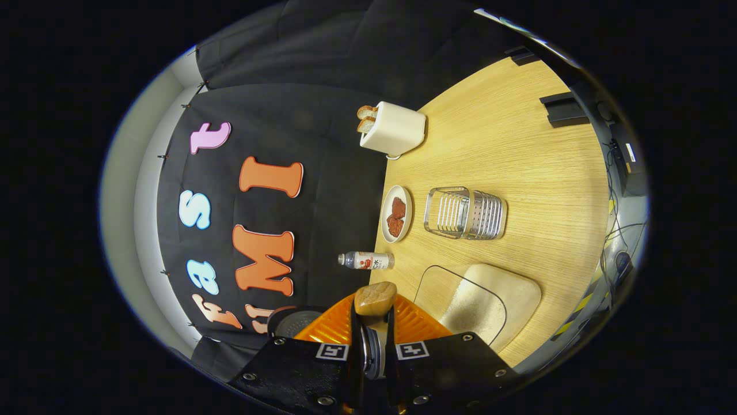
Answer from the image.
Query: What's the length of the vector from the small bottle at pixel column 368, row 260 to the wooden spoon at pixel column 375, row 298?
A. 100 centimeters
B. 51 centimeters
C. 25 centimeters
Result: B
Query: how far away is point column 375, row 185 from the white toaster at pixel column 395, row 130
A. 42 centimeters
B. 80 centimeters
Result: A
Query: Report the point-to-point distance between point column 382, row 261 and point column 333, row 285.
A. 26 centimeters
B. 40 centimeters
C. 61 centimeters
Result: B
Query: In this image, is the small bottle at pixel column 368, row 260 over 33 centimeters away from the camera?
A. No
B. Yes
Result: B
Query: How much distance separates the camera from the white toaster at pixel column 395, row 130?
A. 65 centimeters
B. 47 centimeters
Result: B
Query: What distance is point column 375, row 185 from the camera at?
A. 46 centimeters
B. 86 centimeters
Result: B
